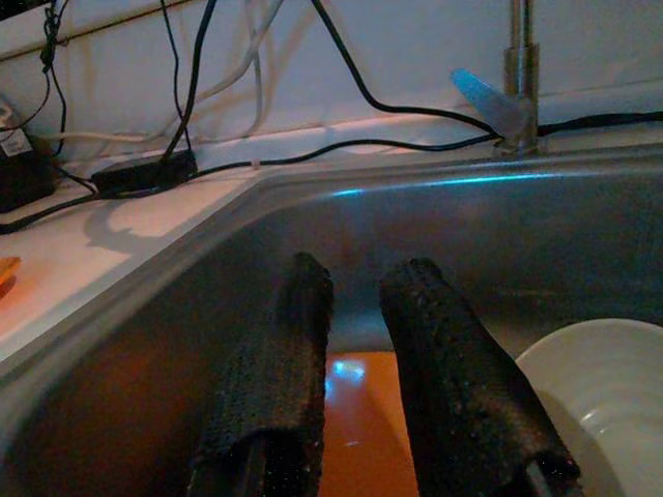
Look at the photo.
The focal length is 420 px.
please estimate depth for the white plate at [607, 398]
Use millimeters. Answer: 258 millimeters.
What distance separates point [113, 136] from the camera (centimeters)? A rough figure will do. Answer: 57 centimeters.
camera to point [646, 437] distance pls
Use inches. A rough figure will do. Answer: 10 inches.
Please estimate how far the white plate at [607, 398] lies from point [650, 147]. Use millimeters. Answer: 192 millimeters.
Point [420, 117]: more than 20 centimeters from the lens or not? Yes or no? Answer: Yes.
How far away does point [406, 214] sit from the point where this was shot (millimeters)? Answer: 380 millimeters.
